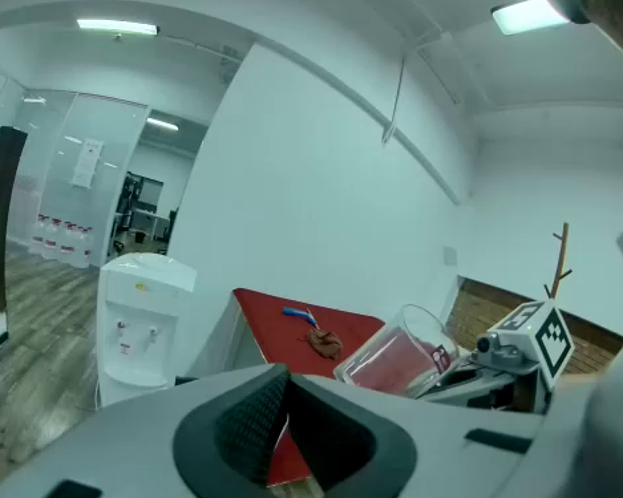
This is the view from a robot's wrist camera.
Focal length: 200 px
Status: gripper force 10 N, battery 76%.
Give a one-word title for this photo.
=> Workspace
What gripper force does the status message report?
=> 10 N
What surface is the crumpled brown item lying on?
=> A red tabletop
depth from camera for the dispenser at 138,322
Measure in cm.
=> 47.3 cm
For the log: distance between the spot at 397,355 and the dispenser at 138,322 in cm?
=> 71.5 cm
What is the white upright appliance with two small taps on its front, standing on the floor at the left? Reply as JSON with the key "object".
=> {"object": "water dispenser"}
